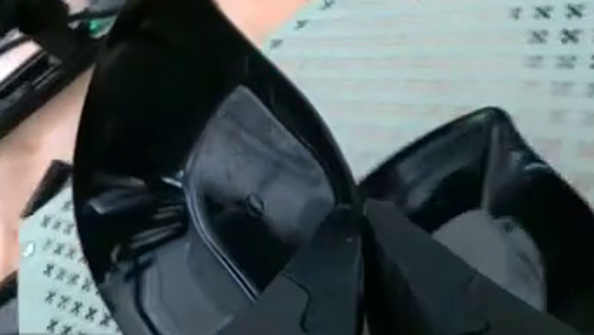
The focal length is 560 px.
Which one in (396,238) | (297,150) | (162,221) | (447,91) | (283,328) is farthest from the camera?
(447,91)

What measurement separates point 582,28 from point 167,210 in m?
0.164

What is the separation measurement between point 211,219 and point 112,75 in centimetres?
4.6

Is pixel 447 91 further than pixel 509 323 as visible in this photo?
Yes

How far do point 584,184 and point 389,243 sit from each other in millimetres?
125

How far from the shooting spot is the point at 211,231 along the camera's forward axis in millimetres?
134

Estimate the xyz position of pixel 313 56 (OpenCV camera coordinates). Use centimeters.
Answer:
(0.8, -5.3, 26.7)

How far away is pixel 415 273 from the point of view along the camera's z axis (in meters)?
0.075

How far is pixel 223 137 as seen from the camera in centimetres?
13.3

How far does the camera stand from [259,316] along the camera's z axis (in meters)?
0.064

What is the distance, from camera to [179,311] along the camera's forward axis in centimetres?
13.7

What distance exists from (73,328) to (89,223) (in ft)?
0.458

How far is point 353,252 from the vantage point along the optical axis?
0.082 metres

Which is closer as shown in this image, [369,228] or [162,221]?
[369,228]

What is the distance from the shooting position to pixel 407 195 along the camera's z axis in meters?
0.172

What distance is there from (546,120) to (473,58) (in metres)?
0.041

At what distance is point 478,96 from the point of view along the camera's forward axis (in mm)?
214

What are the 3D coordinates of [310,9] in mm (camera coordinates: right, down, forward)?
(7, -81, 285)

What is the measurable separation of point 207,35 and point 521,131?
12.4 centimetres

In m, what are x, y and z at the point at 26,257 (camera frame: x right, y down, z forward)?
(-0.147, 0.049, 0.311)

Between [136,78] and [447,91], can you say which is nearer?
[136,78]

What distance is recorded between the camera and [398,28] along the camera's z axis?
0.818 feet

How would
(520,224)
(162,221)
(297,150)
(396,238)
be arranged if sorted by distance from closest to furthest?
(396,238) < (297,150) < (162,221) < (520,224)
